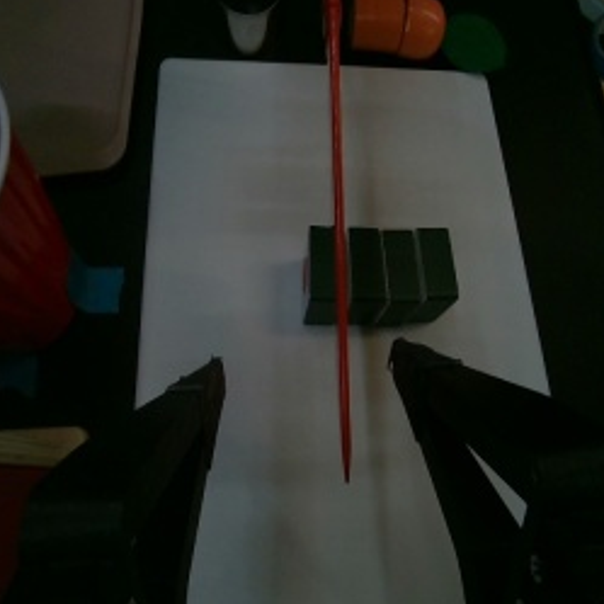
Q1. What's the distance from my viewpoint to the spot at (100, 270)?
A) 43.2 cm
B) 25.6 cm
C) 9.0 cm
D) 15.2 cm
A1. B)

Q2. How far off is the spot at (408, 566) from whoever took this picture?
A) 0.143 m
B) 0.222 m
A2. B)

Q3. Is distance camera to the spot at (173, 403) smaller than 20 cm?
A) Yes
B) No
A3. A)

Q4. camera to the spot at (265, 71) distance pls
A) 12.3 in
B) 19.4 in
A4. A)

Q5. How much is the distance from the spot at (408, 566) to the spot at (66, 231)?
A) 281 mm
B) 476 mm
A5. A)

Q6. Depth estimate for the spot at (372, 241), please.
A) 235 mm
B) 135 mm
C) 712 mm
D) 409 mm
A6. A)

